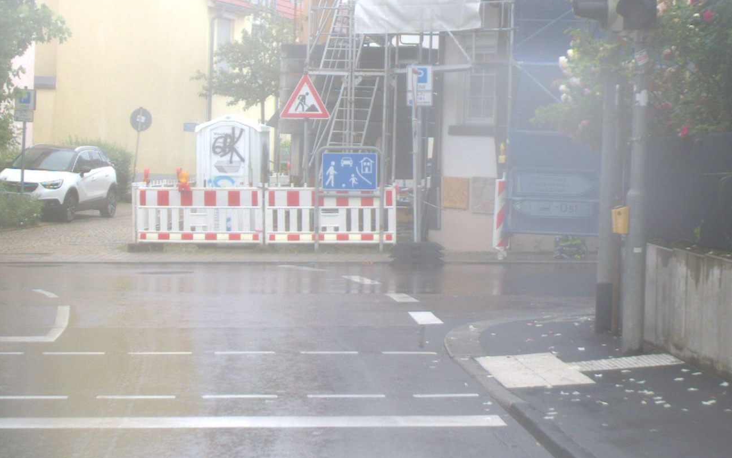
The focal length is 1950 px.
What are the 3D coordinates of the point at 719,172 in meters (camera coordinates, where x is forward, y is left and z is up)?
(13.99, -2.52, 0.40)

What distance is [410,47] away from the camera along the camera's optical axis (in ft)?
115

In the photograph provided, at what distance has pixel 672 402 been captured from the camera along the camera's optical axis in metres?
12.0

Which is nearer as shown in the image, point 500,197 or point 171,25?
point 500,197

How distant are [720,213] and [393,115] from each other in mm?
22553

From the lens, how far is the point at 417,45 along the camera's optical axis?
1275 inches

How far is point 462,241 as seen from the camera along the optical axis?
32.4 meters

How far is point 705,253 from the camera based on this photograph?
1420cm

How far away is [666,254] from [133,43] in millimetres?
43711

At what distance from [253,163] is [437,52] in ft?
11.8

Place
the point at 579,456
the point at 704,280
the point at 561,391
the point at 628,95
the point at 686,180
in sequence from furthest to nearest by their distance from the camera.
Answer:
1. the point at 628,95
2. the point at 686,180
3. the point at 704,280
4. the point at 561,391
5. the point at 579,456

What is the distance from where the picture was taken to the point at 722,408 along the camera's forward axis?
11.5m

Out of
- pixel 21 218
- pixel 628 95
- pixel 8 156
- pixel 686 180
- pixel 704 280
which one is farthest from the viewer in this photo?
pixel 8 156

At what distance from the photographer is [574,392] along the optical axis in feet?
42.9

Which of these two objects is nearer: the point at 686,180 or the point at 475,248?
the point at 686,180

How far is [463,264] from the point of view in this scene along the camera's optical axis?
2947 cm

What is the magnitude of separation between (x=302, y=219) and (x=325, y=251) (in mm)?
623

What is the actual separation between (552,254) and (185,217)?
28.2 feet

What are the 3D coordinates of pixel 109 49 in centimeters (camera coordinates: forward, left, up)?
(5783, 765, 530)

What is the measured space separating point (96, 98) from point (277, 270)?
2748 cm

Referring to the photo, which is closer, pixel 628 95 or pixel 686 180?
pixel 686 180

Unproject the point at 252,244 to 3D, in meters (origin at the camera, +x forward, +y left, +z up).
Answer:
(31.74, 1.85, -0.26)

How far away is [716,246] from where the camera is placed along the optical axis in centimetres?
1394
